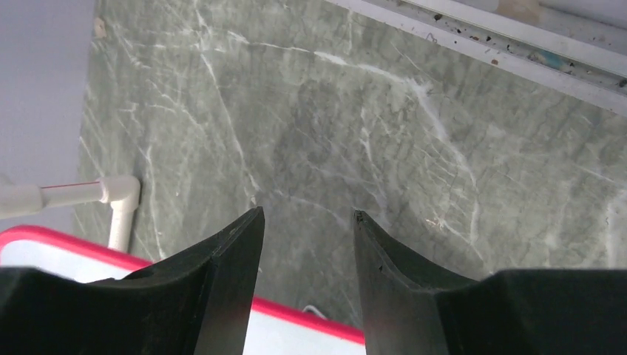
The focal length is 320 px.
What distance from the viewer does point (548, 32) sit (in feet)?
0.646

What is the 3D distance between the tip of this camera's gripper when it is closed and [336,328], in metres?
0.056

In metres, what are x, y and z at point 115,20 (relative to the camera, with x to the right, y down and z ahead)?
(-0.279, -0.213, 0.434)

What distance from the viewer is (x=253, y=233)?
125 millimetres

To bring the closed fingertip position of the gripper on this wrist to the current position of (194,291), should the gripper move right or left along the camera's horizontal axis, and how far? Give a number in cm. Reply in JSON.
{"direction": "left", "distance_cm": 2.2}

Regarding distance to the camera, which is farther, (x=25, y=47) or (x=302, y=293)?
(x=25, y=47)

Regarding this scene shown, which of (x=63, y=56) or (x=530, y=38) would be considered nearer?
(x=530, y=38)

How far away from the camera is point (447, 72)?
0.215 m

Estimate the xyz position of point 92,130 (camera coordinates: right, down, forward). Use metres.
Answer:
(-0.364, -0.073, 0.511)

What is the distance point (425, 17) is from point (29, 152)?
0.607 m

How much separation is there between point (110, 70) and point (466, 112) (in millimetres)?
482

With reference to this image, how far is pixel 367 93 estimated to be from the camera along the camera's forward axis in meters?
0.248

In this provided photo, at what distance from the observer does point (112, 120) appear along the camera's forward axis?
1.550ft

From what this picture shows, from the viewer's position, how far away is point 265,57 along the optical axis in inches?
11.80

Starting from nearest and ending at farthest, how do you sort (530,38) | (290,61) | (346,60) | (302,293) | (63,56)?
(530,38)
(346,60)
(290,61)
(302,293)
(63,56)

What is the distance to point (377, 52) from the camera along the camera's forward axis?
0.240 m

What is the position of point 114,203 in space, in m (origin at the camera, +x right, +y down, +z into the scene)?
(-0.277, 0.038, 0.430)

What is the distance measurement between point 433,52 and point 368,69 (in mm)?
49

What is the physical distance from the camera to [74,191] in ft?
1.234

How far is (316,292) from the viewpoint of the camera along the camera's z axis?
0.985 feet

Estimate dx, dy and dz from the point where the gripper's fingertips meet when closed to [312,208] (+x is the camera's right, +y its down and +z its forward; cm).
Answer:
(-0.1, 1.1, 14.1)

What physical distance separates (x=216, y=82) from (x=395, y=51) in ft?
0.645

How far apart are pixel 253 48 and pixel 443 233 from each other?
236mm

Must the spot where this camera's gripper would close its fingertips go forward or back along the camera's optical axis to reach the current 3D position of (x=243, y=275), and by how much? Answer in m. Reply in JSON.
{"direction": "back", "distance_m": 0.038}

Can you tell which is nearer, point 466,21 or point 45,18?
point 466,21

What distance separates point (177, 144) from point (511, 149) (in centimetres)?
35.2

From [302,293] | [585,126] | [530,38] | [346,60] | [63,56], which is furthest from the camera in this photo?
[63,56]
